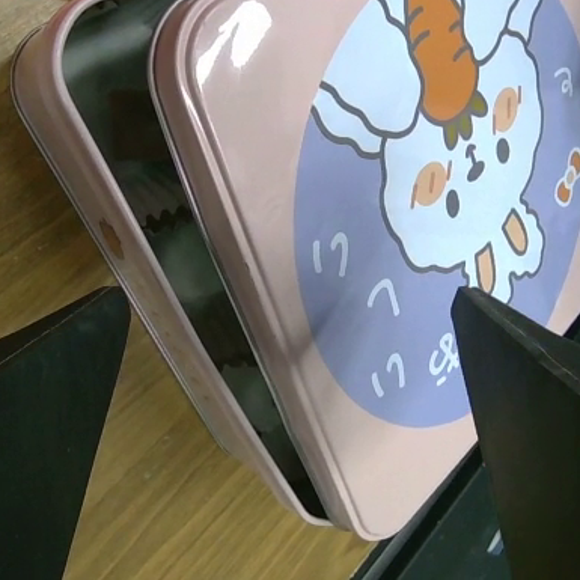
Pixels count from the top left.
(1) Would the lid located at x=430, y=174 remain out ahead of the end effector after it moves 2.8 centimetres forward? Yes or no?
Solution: Yes
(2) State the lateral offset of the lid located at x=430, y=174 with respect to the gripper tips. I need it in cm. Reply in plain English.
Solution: Roughly 4.3 centimetres to the right for the lid located at x=430, y=174.
